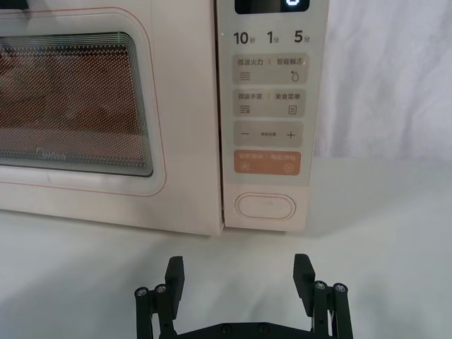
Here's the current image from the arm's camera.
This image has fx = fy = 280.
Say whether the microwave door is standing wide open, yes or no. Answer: No, it's closed.
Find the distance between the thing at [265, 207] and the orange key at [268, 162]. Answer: 48mm
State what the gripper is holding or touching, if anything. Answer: The gripper isn't holding or touching anything.
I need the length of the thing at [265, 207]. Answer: About 57mm, I think.
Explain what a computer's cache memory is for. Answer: Cache memory keeps frequently used data close to the processor so it can be accessed faster.
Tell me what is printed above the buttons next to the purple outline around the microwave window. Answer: The outline is red, not purple.
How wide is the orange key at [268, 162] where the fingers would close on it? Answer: It's about 22mm across.
